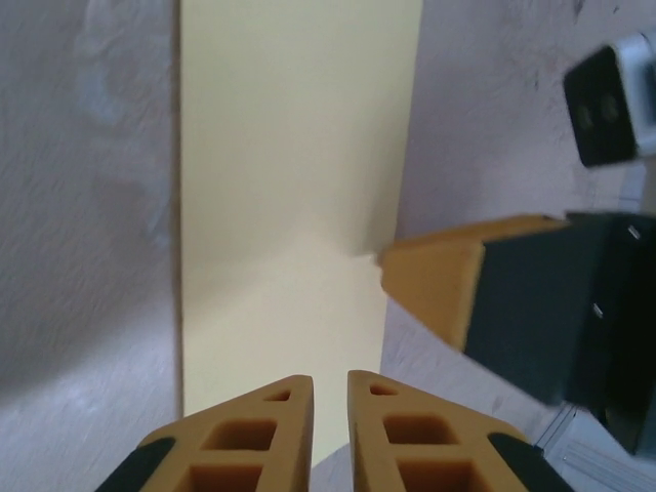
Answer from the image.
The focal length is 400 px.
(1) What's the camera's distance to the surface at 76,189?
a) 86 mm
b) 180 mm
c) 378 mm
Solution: a) 86 mm
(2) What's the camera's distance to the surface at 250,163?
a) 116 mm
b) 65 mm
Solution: a) 116 mm
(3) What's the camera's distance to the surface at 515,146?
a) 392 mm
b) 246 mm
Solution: b) 246 mm
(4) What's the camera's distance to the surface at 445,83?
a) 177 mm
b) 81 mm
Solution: a) 177 mm
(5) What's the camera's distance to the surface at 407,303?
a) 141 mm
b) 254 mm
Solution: a) 141 mm
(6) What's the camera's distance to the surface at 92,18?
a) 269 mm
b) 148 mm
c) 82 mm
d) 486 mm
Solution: c) 82 mm
